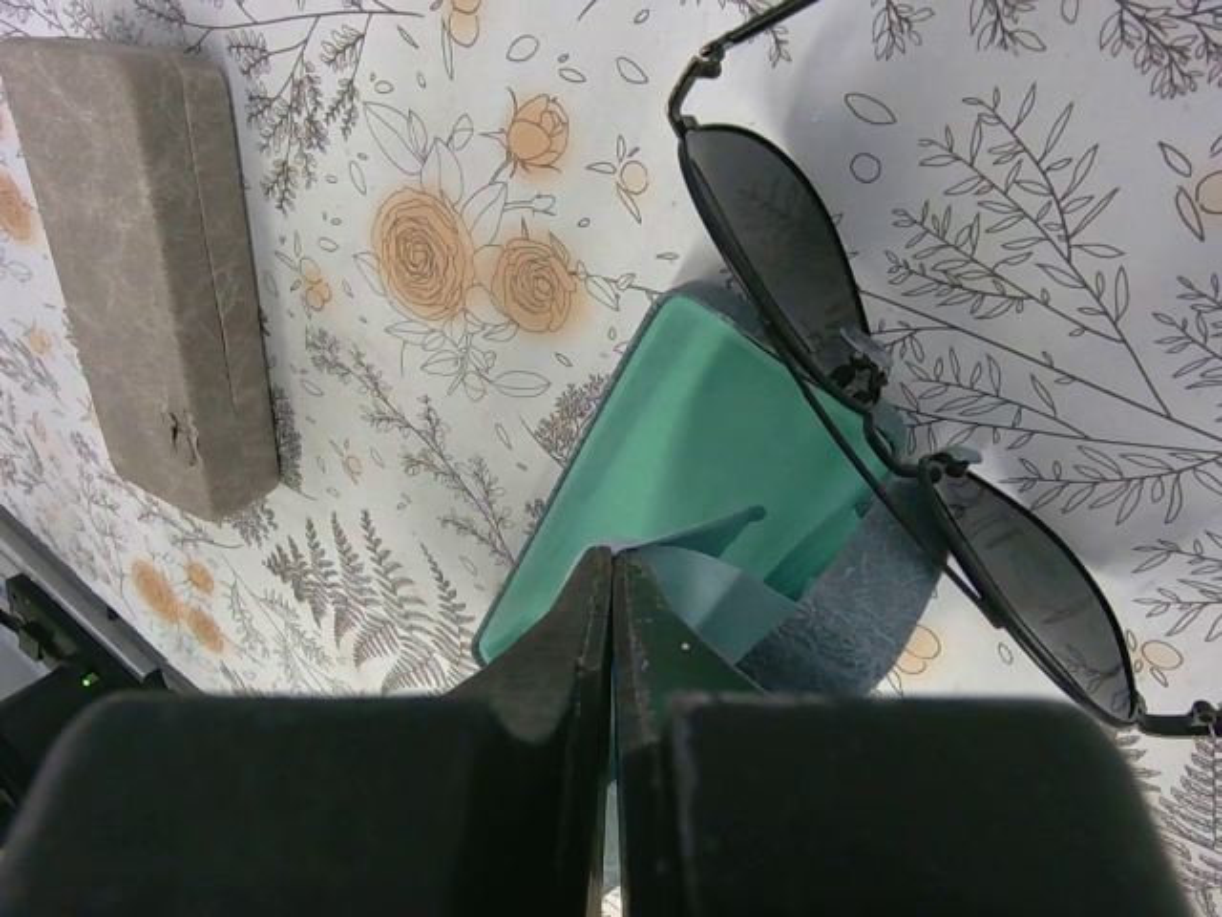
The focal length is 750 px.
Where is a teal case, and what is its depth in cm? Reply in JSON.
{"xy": [701, 434], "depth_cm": 19.6}
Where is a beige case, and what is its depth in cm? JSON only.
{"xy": [125, 128], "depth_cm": 21.7}
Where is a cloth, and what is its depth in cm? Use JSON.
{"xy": [472, 218], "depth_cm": 21.1}
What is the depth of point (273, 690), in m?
0.390
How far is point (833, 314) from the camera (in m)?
0.154
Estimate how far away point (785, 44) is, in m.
0.155
